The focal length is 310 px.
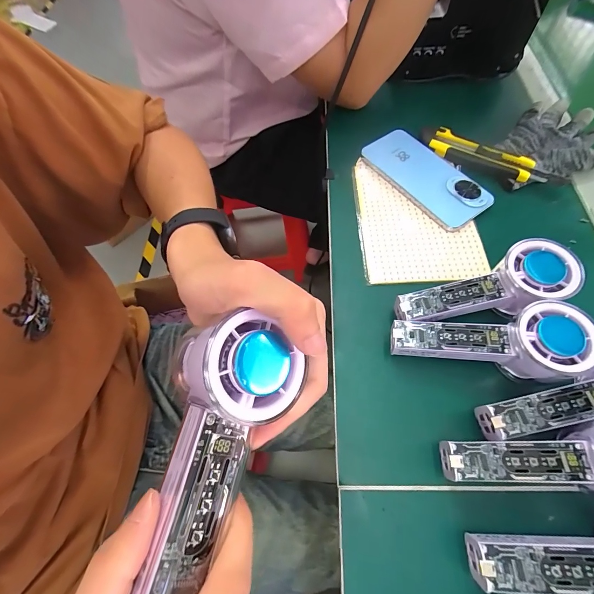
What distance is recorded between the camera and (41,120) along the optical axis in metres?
0.24

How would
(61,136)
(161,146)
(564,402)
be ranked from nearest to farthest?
(564,402)
(61,136)
(161,146)

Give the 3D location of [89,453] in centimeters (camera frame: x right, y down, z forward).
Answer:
(-22.5, 16.9, 35.5)

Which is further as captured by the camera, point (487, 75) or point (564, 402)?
point (487, 75)

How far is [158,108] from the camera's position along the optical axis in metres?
0.32

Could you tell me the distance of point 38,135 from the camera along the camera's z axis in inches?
9.57

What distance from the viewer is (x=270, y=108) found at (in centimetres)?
57.3

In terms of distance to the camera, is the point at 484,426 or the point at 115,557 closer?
the point at 115,557

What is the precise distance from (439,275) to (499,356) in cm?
10.2

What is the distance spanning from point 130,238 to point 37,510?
108.2cm

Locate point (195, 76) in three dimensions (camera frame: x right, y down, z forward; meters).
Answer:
(-0.163, -0.356, 0.498)

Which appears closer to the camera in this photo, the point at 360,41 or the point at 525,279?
the point at 525,279

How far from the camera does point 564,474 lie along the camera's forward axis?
21.0 cm

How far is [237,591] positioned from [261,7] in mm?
469

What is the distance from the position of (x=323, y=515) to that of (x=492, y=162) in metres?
0.53

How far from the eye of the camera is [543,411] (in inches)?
9.08

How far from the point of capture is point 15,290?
0.779ft

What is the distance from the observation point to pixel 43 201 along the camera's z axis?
0.28 meters

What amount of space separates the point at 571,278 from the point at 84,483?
1.657 feet

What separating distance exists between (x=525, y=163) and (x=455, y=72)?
20.5cm

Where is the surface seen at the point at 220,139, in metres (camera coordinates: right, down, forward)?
(-0.147, -0.306, 0.598)

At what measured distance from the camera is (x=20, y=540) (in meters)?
0.32

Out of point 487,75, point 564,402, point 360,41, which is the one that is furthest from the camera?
point 487,75
